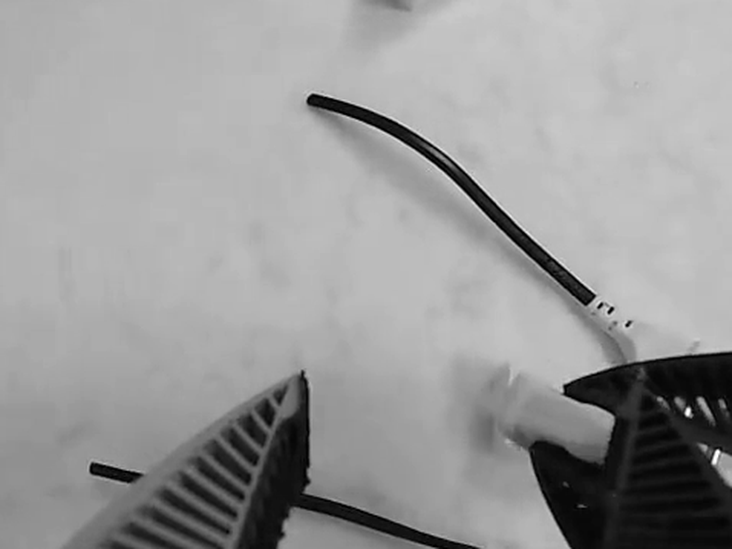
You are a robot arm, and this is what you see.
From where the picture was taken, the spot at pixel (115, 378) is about 22.1 cm away.
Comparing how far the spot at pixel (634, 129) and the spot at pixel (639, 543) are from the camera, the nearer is the spot at pixel (639, 543).
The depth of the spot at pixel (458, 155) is 22.9 cm.
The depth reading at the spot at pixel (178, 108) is 22.9 cm.
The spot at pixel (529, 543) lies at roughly 21.6 cm from the camera.
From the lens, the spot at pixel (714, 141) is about 23.1 cm away.
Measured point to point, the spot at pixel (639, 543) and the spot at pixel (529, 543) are 13.7 cm apart.
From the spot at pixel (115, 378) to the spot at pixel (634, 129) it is 18.6 cm.
